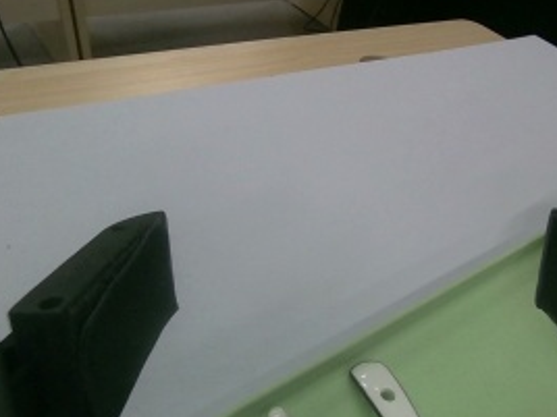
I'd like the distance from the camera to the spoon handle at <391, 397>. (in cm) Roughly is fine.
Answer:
19
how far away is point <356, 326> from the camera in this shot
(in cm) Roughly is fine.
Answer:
22
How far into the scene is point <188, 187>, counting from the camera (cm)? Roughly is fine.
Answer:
27
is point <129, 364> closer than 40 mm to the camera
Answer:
nope
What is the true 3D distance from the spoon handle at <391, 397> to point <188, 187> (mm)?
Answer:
161
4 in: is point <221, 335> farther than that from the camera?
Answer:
yep
